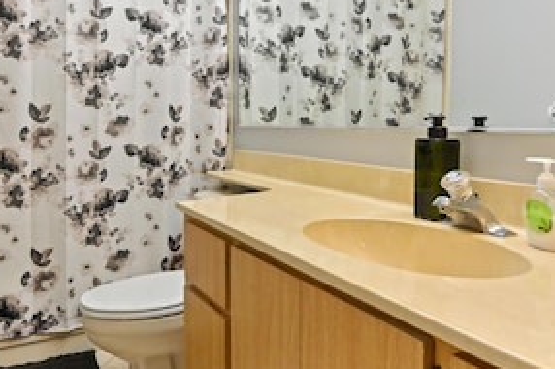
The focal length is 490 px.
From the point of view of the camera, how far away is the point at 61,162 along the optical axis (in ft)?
6.34

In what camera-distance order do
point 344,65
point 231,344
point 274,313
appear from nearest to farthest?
point 274,313, point 231,344, point 344,65

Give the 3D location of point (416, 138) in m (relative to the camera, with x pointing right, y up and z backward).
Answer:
(0.36, 0.13, -1.36)

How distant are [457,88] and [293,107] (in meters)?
0.80

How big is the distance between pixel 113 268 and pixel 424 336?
5.56ft

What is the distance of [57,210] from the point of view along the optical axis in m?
1.96

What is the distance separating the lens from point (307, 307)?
0.88m

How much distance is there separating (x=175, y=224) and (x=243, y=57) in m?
0.83

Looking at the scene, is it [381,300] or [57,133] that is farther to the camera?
[57,133]

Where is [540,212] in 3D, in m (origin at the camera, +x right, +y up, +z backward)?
(0.47, -0.04, -0.97)

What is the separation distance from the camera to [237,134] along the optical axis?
2.31 m

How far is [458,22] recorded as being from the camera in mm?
1223

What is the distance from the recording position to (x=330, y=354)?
830 millimetres

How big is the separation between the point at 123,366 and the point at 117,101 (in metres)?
1.10

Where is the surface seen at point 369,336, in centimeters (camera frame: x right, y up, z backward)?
(13, -21, -75)

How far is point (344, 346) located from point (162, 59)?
5.40 ft

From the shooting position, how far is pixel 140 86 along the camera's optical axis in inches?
81.5

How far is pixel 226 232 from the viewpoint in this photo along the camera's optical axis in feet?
3.74

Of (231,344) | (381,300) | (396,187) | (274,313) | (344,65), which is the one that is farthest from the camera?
(344,65)

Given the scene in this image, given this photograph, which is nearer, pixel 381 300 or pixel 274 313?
pixel 381 300

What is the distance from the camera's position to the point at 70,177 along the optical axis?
1952 mm

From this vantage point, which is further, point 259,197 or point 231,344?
point 259,197

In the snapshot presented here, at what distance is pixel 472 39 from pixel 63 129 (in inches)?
60.9
